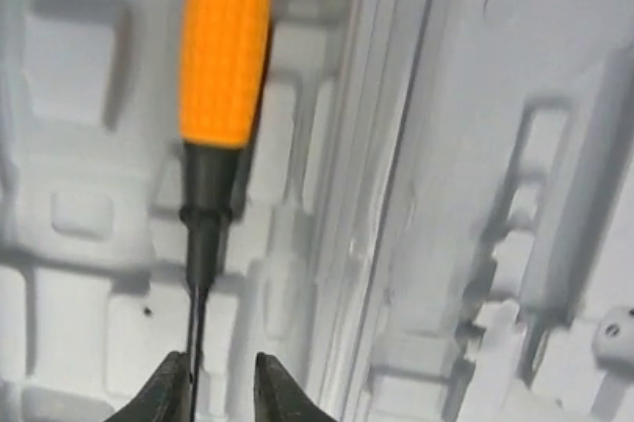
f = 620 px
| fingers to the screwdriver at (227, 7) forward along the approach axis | 7 cm |
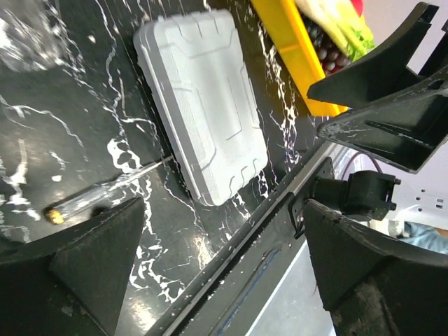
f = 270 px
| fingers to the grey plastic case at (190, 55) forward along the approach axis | 17 cm |
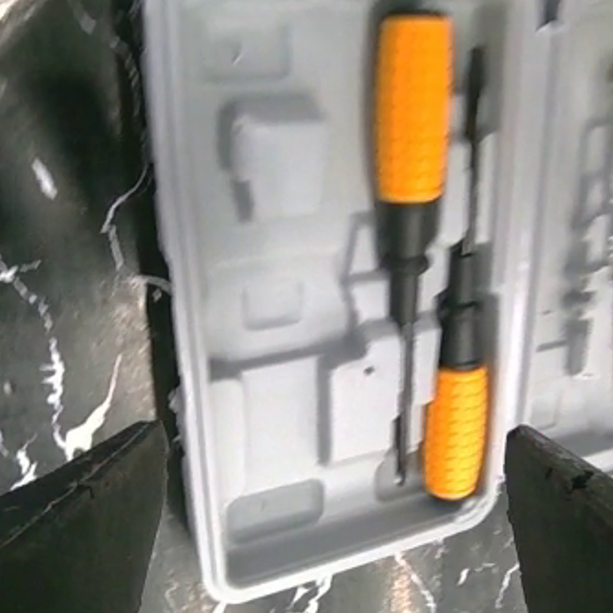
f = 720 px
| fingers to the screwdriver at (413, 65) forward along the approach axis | 11 cm |
